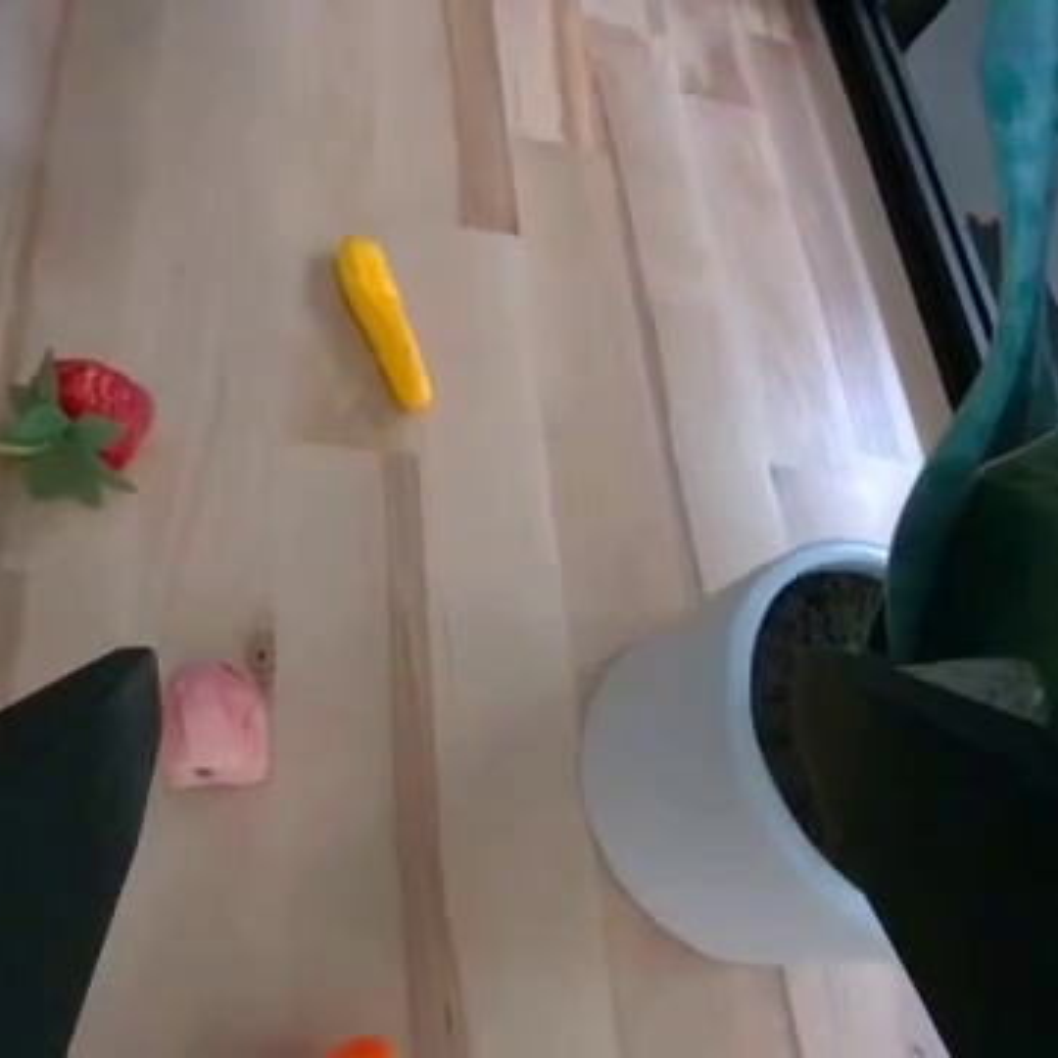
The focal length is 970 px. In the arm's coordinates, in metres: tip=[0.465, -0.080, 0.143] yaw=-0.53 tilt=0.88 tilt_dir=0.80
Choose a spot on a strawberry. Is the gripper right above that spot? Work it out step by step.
Strawberry: at (83, 407)
Going straight down, the gripper lands at: (288, 870)
Error right in the image: about -0.064 m
Error up in the image: about 0.103 m
Image right, in the arm's axes = (cos(yaw), sin(yaw)) = (cos(-0.53), sin(-0.53)) = (0.863, -0.506)
Image up, in the arm's axes = (-sin(yaw), cos(yaw)) = (0.506, 0.863)
Move = error right * image right + error up * image up = -0.064 * (0.863, -0.506) + 0.103 * (0.506, 0.863) = (-0.003, 0.121) m
Goal = tip + move = (0.465, -0.080) + (-0.003, 0.121) = (0.462, 0.041) m
Distance to move = sqrt((-0.003)^2 + 0.121^2) = 0.121 m
Lined up (within 0.02 m)? 0.121 >= 0.02, so no
